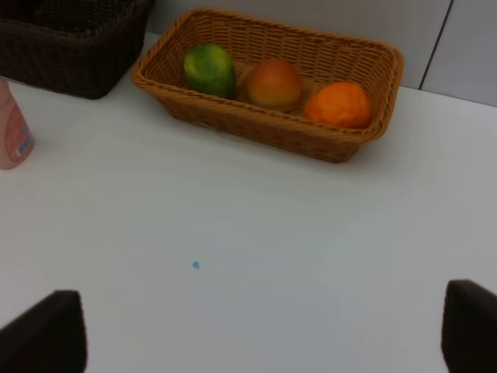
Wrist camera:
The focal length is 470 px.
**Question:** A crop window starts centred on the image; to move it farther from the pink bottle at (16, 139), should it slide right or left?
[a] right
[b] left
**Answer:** a

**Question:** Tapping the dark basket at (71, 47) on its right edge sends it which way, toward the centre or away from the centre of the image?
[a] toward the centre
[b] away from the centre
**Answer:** b

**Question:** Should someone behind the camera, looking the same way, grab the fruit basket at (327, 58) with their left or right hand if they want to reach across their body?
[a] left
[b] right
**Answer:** a

